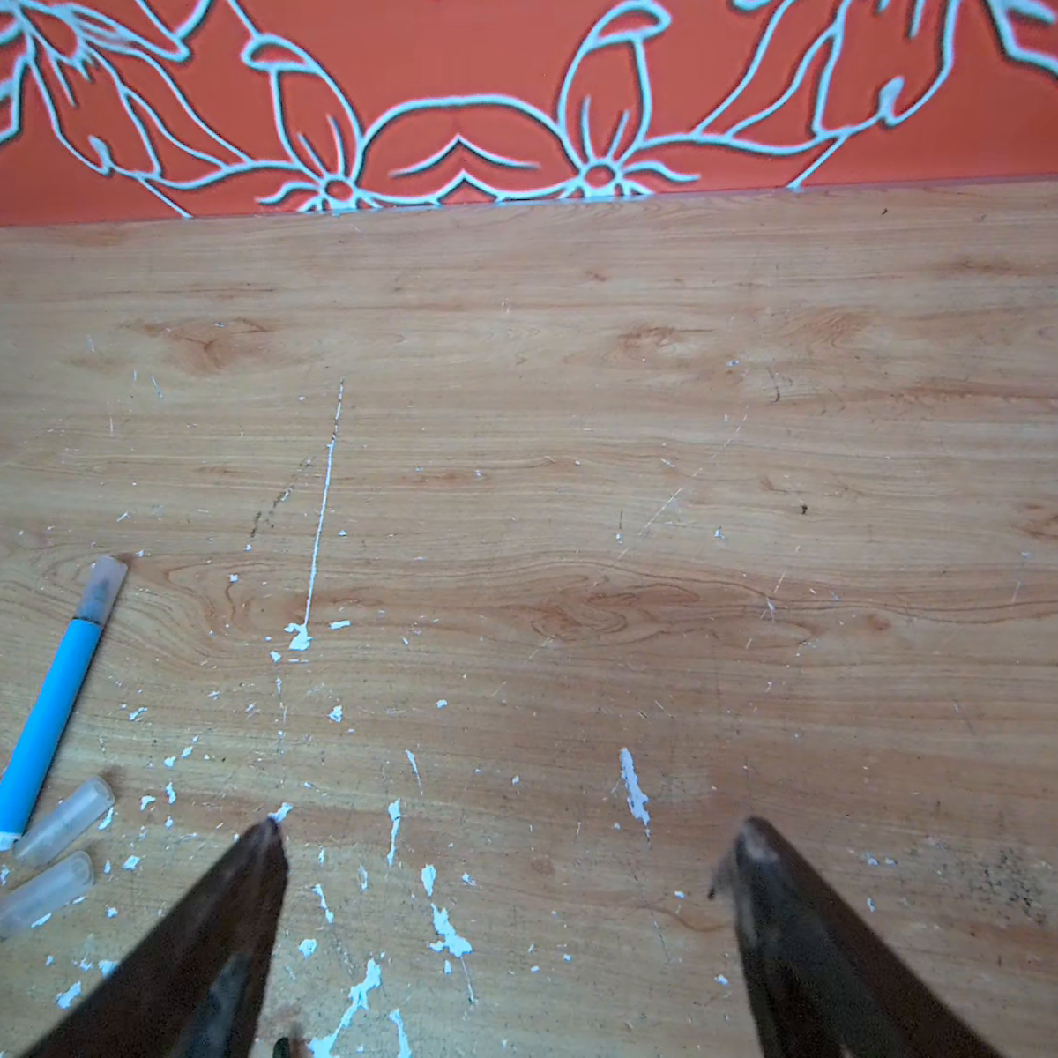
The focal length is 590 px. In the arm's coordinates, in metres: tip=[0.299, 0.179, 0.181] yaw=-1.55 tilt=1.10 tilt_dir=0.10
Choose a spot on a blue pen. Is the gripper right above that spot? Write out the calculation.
Blue pen: pixel (52, 706)
Where the gripper would land: (567, 918)
Gap right in the picture ≈ -0.242 m
Gap up in the picture ≈ 0.085 m
Picture right, in the arm's axes = (cos(yaw), sin(yaw)) = (cos(-1.55), sin(-1.55)) = (0.021, -1.000)
Picture up, in the arm's axes = (-sin(yaw), cos(yaw)) = (1.000, 0.021)
Move = gap right · picture right + gap up · picture up = -0.242 · (0.021, -1.000) + 0.085 · (1.000, 0.021) = (0.080, 0.244) m
Goal = tip + move = (0.299, 0.179) + (0.080, 0.244) = (0.379, 0.423) m
Distance to move = √(0.080² + 0.244²) = 0.257 m
Lined up (within 0.02 m)? 0.257 ≥ 0.02, so no
